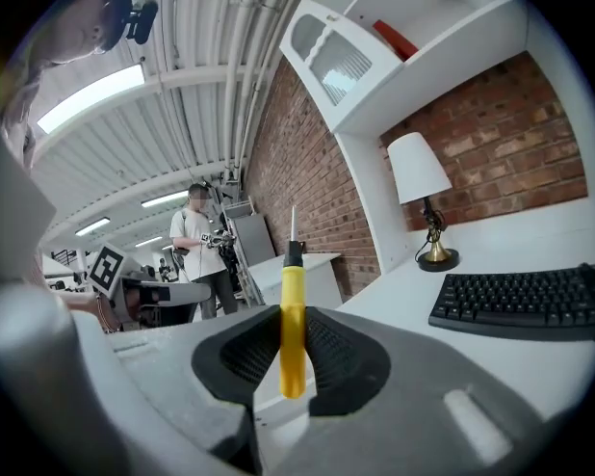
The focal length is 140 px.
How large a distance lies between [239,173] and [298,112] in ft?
7.030

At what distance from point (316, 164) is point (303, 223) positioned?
1.934 ft

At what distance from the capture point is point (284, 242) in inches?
81.16

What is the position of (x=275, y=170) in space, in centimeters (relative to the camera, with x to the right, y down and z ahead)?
(-25.4, -80.1, 161.7)

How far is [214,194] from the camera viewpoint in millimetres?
3445

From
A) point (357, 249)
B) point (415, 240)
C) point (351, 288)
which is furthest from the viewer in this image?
point (351, 288)

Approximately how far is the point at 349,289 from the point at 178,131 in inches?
113.22

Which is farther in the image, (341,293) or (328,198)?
(341,293)

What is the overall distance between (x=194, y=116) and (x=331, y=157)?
6.710ft

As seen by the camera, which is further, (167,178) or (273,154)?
(167,178)

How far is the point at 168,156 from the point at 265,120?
1886mm

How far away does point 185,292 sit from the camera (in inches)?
6.74

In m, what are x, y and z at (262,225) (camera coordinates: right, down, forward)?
(-0.589, -0.202, 2.397)

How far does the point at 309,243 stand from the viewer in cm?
145.6

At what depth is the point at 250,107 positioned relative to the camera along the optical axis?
129.1cm

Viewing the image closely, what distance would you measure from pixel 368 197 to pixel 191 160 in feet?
10.223

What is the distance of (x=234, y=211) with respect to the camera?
282.1 centimetres

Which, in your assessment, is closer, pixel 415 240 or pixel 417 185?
pixel 417 185

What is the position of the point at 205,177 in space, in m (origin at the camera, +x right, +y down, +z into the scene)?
(-2.203, -1.446, 3.013)

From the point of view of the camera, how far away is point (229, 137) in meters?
1.654

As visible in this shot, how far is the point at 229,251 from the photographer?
2.596 metres

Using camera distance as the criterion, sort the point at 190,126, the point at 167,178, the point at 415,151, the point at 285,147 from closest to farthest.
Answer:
the point at 415,151 < the point at 285,147 < the point at 190,126 < the point at 167,178

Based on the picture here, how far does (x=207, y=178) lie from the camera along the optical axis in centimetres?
306.6
